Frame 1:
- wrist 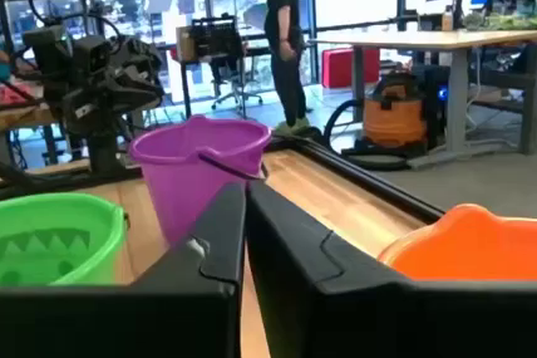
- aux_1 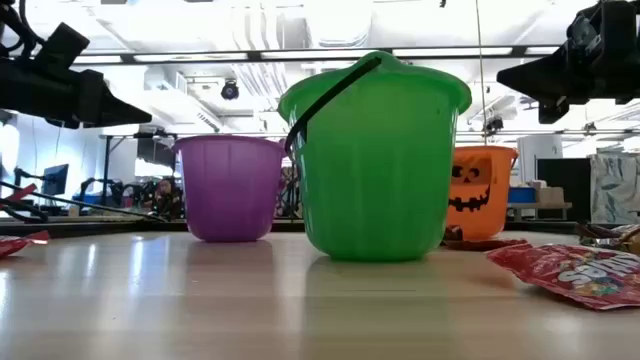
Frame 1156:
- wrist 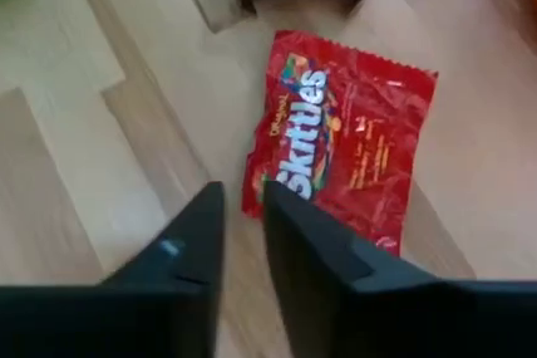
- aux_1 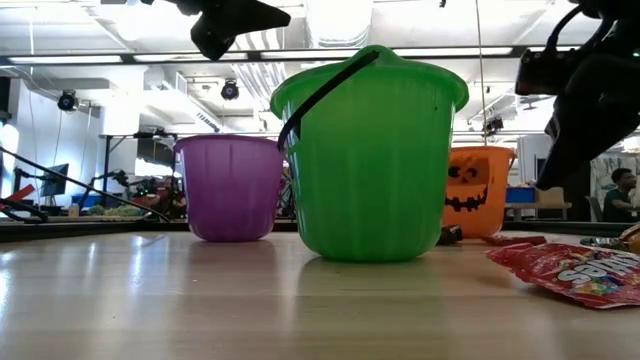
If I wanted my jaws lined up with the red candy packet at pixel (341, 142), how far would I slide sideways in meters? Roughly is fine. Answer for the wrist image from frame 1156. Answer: My estimate is 0.04 meters right.
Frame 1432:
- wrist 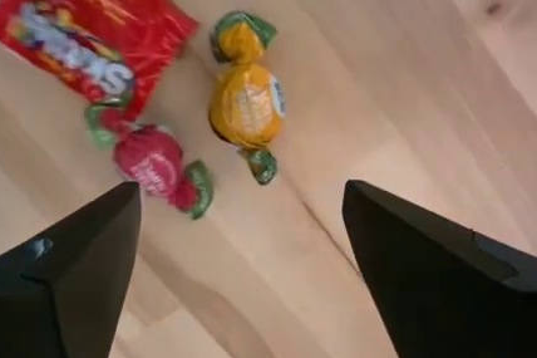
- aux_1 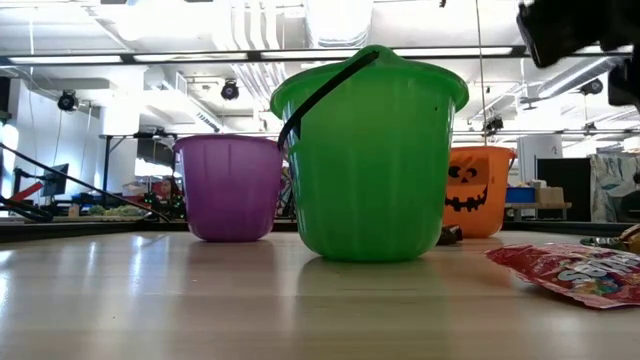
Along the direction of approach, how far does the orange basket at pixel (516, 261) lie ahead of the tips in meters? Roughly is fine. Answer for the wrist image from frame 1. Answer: 0.09 meters ahead.
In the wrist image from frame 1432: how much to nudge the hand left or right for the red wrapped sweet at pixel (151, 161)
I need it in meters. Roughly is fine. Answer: Something like 0.04 meters left.
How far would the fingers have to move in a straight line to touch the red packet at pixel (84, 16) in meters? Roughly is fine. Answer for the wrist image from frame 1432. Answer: The fingertips are 0.10 meters from the red packet at pixel (84, 16).
